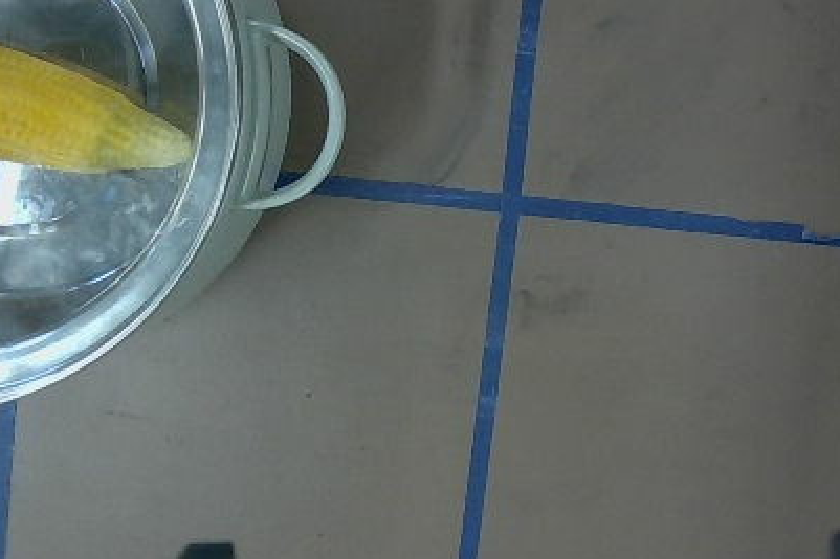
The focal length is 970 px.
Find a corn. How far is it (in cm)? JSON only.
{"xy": [95, 107], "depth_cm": 39.7}
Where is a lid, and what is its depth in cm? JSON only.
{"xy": [11, 264], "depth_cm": 41.4}
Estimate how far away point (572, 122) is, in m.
0.49
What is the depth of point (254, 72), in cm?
36.2
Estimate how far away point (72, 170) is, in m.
0.41
